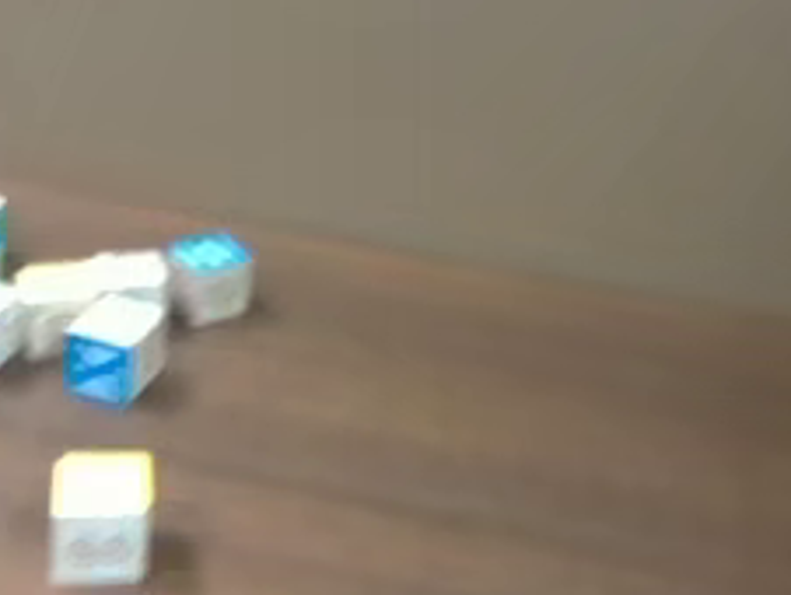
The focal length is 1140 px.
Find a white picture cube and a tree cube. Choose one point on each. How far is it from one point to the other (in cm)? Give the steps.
White picture cube: pixel (99, 477), depth ≈ 37.8 cm
Tree cube: pixel (117, 337), depth ≈ 46.5 cm
Difference across the image ≈ 3.8 cm
Depth difference = 46.5 - 37.8 = 8.7 cm
Distance = √(difference across the image² + depth difference²) = √(3.8² + 8.7²) = 9.5 cm
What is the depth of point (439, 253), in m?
0.658
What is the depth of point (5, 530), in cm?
39.1
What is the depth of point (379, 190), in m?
0.649
